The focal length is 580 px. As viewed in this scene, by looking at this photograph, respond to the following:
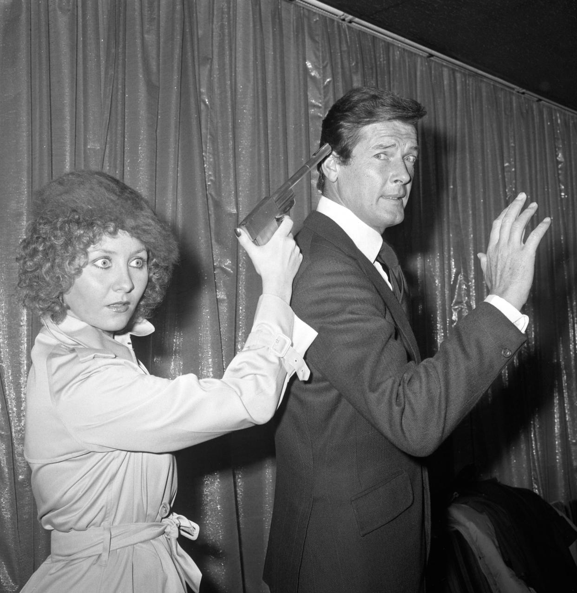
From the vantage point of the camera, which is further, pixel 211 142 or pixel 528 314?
pixel 528 314

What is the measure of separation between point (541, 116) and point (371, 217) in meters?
2.36

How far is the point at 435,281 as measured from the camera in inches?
104

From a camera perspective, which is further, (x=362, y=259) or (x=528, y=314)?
(x=528, y=314)

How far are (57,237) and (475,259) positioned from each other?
222 centimetres

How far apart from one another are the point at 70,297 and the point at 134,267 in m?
0.11

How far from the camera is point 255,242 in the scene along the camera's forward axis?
104cm

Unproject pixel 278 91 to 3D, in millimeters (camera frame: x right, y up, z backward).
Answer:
(-33, 716, -2033)

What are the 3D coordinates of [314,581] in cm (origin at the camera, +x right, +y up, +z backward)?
(5, -51, -105)

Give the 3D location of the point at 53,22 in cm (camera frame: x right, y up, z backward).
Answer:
(-64, 75, -159)

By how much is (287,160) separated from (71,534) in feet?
4.78

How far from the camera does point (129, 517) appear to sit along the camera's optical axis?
0.92 meters

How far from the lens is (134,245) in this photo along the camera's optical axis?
3.20ft

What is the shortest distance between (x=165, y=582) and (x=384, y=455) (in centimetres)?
43

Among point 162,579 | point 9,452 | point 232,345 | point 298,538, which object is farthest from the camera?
point 232,345

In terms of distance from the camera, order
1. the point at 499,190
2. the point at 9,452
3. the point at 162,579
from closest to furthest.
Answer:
1. the point at 162,579
2. the point at 9,452
3. the point at 499,190

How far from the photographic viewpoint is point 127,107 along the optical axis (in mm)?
1721

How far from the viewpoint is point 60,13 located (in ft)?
5.26

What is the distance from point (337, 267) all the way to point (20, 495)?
1044mm

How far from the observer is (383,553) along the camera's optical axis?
1024 millimetres

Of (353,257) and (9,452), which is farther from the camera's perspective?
(9,452)

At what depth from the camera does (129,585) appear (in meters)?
0.88

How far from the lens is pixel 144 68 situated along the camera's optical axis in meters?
1.74
